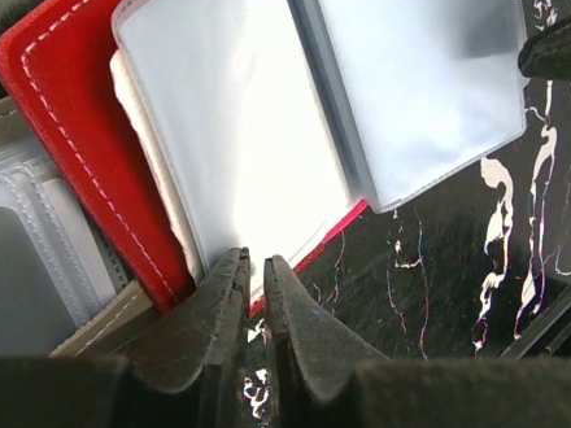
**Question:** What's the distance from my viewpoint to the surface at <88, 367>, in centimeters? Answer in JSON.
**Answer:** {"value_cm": 3.5}

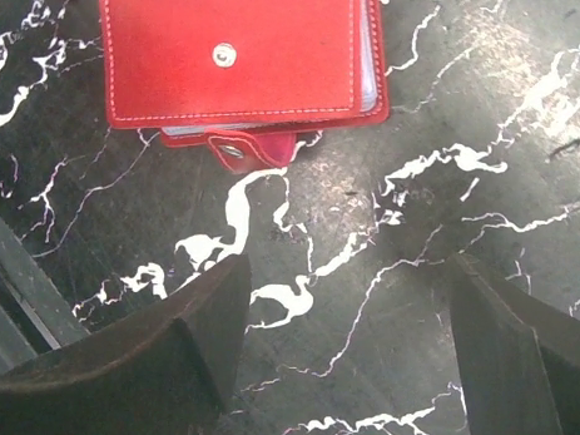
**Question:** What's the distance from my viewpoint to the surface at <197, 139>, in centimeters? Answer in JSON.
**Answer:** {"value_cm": 24.2}

